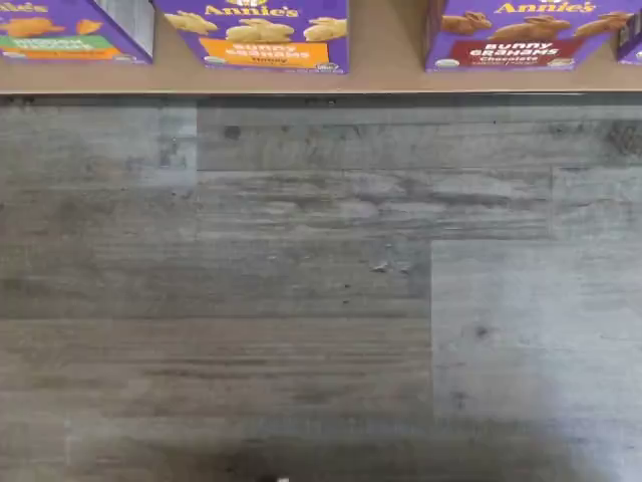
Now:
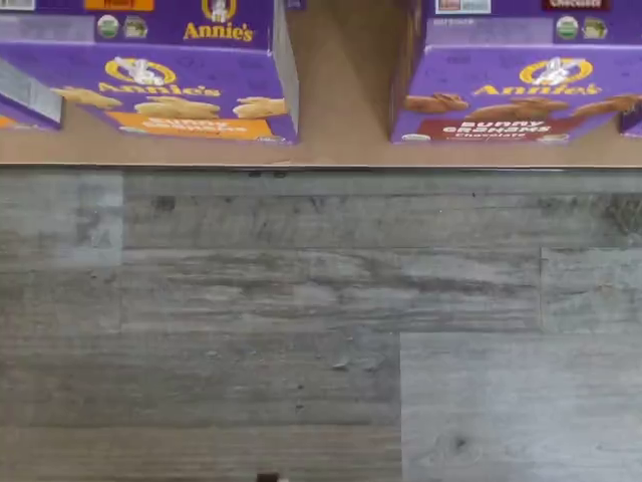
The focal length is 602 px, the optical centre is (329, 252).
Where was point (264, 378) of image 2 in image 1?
[316, 278]
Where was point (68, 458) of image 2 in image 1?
[153, 344]
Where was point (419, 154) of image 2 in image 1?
[449, 81]
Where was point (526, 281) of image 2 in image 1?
[539, 195]
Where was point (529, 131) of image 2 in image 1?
[540, 53]
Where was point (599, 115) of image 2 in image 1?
[596, 36]
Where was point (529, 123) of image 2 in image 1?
[540, 44]
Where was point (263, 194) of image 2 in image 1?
[314, 123]
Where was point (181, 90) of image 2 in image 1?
[268, 12]
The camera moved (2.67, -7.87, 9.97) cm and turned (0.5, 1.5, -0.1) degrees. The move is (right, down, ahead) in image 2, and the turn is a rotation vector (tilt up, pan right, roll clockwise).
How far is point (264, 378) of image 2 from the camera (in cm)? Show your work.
In image 1: (316, 278)
Lens distortion: small
With the camera's turn undone = (316, 278) rotated by (-0.5, -1.5, 0.1) degrees = (300, 283)
Parallax in y = 283 - 378 = -95 px
Pixels from centre = 283 - 252 = 31 px
Depth = (focal length * move down - pixels from centre * move ahead) / parallax = (602 * (-7.87) - 31 * 9.97) / (-95) = (-4737.74 - 309.07) / (-95) = -5046.81 / (-95) = 53.1 cm
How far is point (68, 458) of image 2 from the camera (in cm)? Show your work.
In image 1: (153, 344)
Lens distortion: small
With the camera's turn undone = (153, 344) rotated by (-0.5, -1.5, 0.1) degrees = (135, 350)
Parallax in y = 350 - 458 = -108 px
Pixels from centre = 350 - 252 = 98 px
Depth = (focal length * move down - pixels from centre * move ahead) / parallax = (602 * (-7.87) - 98 * 9.97) / (-108) = (-4737.74 - 977.06) / (-108) = -5714.8 / (-108) = 52.9 cm
